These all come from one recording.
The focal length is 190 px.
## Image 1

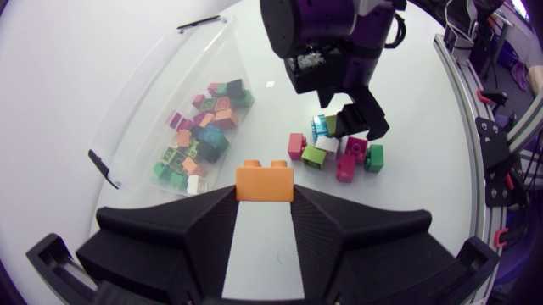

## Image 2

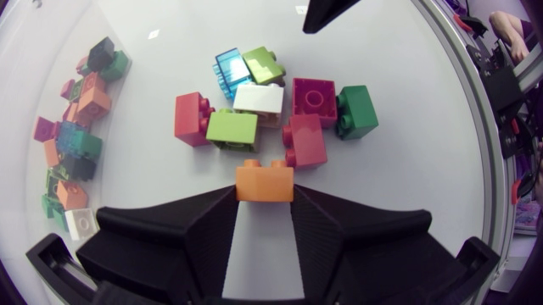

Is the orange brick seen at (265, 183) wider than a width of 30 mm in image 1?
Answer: no
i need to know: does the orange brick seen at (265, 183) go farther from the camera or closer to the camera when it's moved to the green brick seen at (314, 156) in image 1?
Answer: farther
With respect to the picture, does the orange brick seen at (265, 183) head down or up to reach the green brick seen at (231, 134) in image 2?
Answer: up
